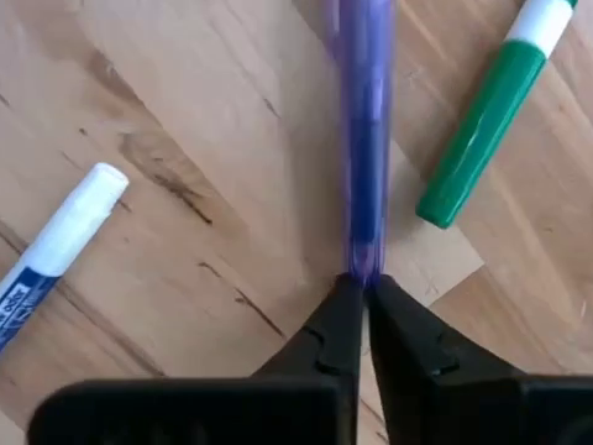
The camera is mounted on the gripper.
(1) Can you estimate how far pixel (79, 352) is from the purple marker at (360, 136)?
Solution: 9.7 cm
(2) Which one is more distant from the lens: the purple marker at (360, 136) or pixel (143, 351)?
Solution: pixel (143, 351)
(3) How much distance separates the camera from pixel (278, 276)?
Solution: 10.9 cm
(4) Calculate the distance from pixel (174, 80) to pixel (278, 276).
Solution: 5.6 cm
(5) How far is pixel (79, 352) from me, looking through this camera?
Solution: 11.6 cm
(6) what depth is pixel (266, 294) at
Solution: 11.0 cm
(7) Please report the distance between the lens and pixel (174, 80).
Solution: 10.0 cm
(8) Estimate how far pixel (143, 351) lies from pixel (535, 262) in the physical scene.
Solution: 11.2 cm
